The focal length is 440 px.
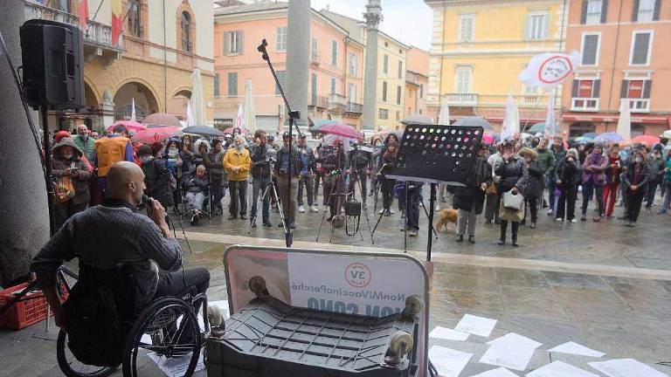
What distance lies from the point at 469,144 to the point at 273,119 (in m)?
29.2

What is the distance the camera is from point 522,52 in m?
29.6

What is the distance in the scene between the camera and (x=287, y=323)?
240 centimetres

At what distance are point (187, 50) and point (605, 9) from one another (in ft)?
82.1

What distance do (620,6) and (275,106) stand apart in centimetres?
2276

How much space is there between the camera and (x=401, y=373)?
6.04 ft

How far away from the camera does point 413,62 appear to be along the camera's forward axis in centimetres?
5628

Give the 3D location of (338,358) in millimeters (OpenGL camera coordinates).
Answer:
(14, -785, -2051)

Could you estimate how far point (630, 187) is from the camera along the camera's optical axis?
882 cm

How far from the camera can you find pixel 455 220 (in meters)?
7.54

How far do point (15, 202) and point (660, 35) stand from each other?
33201 mm

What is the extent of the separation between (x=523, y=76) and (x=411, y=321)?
11.2m

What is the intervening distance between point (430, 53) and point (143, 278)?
106ft

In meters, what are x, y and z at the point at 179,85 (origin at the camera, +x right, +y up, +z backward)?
(-7.56, 4.98, -21.52)

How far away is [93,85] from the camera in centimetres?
1730

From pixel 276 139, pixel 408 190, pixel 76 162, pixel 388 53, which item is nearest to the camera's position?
pixel 76 162

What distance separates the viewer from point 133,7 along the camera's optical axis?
62.2 feet

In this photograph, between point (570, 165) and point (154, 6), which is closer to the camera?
point (570, 165)

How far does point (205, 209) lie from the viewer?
8.48 meters

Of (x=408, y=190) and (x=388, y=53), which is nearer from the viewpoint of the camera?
(x=408, y=190)

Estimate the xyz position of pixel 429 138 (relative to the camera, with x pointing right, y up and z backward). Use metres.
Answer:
(0.77, 0.41, -3.65)

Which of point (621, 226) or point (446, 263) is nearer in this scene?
point (446, 263)

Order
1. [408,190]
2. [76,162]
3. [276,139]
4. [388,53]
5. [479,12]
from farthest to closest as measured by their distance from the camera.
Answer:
[388,53], [479,12], [276,139], [408,190], [76,162]
